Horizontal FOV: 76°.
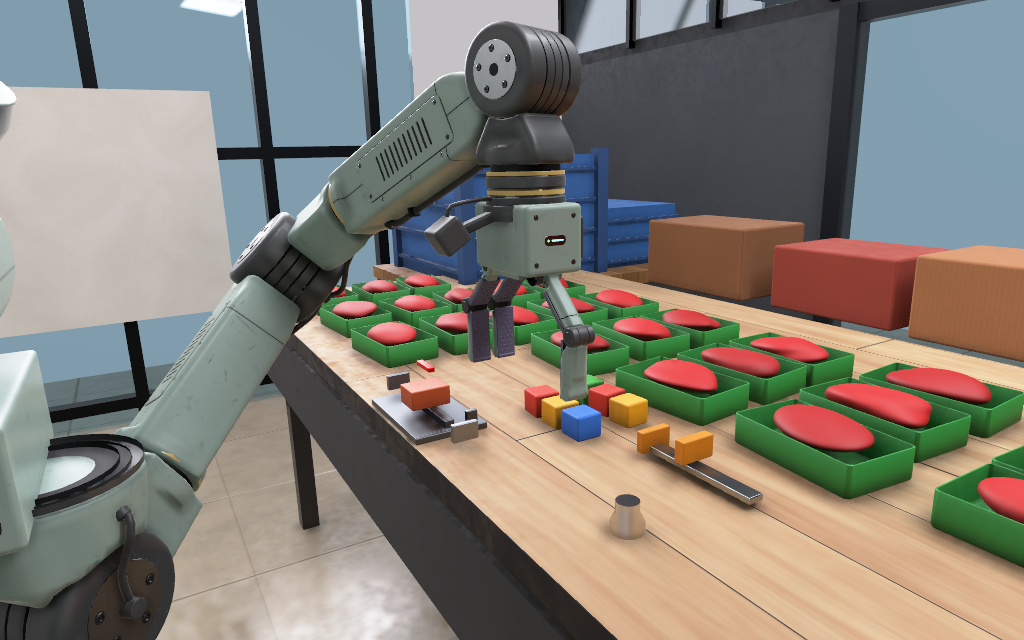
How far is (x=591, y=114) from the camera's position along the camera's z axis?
418.4 centimetres

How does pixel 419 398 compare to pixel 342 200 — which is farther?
pixel 419 398

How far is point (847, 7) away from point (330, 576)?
9.421 feet

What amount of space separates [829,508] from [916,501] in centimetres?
11.8

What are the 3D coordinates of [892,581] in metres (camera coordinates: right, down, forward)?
(0.402, 0.276, 0.697)

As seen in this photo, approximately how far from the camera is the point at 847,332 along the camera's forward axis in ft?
5.39

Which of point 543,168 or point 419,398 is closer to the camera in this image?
point 543,168

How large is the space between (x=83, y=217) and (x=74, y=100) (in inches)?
20.73

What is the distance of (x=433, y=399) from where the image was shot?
45.23 inches

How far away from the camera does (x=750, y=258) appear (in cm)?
198.7

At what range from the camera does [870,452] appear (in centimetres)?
96.1

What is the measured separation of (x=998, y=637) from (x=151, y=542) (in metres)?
0.75

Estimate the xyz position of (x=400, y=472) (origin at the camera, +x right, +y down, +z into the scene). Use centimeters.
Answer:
(-18.8, 25.8, 111.4)

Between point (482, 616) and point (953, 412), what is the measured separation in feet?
2.54

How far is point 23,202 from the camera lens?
2975 millimetres

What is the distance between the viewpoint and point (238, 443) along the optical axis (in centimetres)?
315.3

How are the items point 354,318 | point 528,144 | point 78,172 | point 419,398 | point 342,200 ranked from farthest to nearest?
point 78,172 > point 354,318 > point 419,398 > point 342,200 > point 528,144

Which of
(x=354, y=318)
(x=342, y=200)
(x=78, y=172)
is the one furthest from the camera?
(x=78, y=172)

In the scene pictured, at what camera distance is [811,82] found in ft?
9.36

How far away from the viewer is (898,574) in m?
0.71

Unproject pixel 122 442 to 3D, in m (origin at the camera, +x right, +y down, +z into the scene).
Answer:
(-0.320, 0.101, 0.541)

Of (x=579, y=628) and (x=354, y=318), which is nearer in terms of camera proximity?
(x=579, y=628)

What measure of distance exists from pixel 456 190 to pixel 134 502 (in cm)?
193.4
